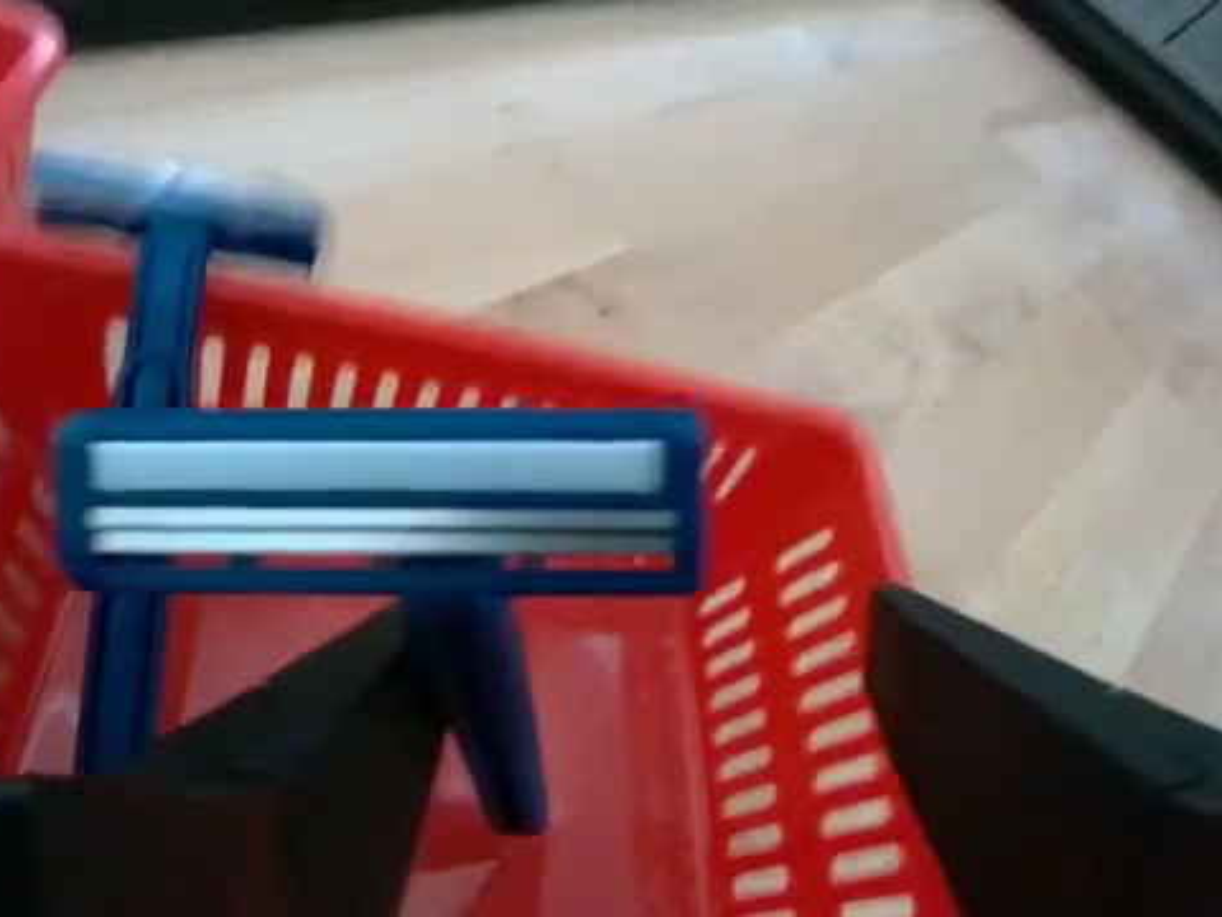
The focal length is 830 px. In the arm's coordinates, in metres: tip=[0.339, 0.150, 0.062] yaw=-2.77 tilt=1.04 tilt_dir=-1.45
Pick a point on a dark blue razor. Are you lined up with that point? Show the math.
Dark blue razor: at (370, 497)
Spot straight below the gripper: (500, 754)
Offset right in the image ≈ -0.042 m
Offset up in the image ≈ -0.007 m (measured parallel to the ground, though from here the point appears above the landing spot)
Image right, in the arm's axes = (cos(yaw), sin(yaw)) = (cos(-2.77), sin(-2.77)) = (-0.932, -0.363)
Image up, in the arm's axes = (-sin(yaw), cos(yaw)) = (0.363, -0.932)
Move = offset right × image right + offset up × image up = -0.042 × (-0.932, -0.363) + (-0.007) × (0.363, -0.932) = (0.037, 0.022) m
Goal = tip + move = (0.339, 0.150) + (0.037, 0.022) = (0.376, 0.172) m
Length of the move = √(0.037² + 0.022²) = 0.043 m
Lined up (within 0.02 m)? 0.043 ≥ 0.02, so no
